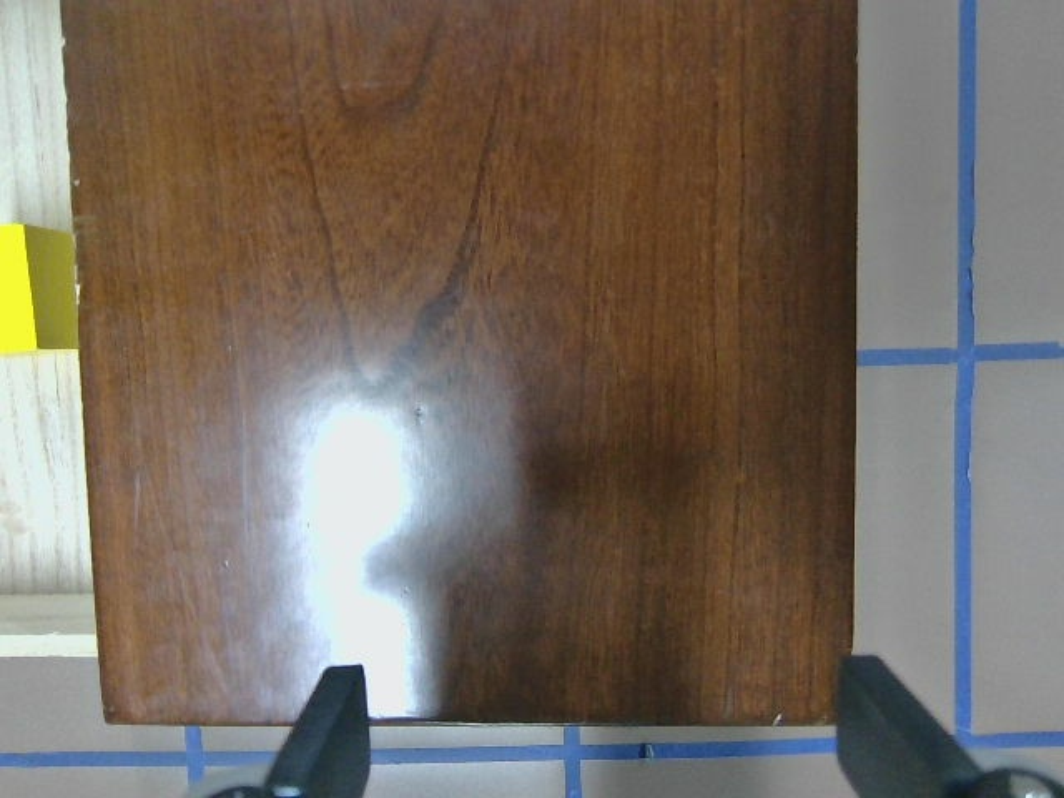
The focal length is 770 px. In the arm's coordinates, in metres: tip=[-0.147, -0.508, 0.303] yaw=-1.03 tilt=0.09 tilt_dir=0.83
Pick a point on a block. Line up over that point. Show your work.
Block: at (35, 286)
Where the gripper would land: (584, 564)
Error right in the image ~ -0.213 m
Error up in the image ~ 0.103 m
Image right, in the arm's axes = (cos(yaw), sin(yaw)) = (cos(-1.03), sin(-1.03)) = (0.515, -0.857)
Image up, in the arm's axes = (-sin(yaw), cos(yaw)) = (0.857, 0.515)
Move = error right * image right + error up * image up = -0.213 * (0.515, -0.857) + 0.103 * (0.857, 0.515) = (-0.021, 0.236) m
New position = tip + move = (-0.147, -0.508) + (-0.021, 0.236) = (-0.168, -0.272) m
Length of the move = sqrt((-0.021)**2 + 0.236**2) = 0.237 m
Lined up before the move (within 0.02 m)? 0.237 >= 0.02, so no
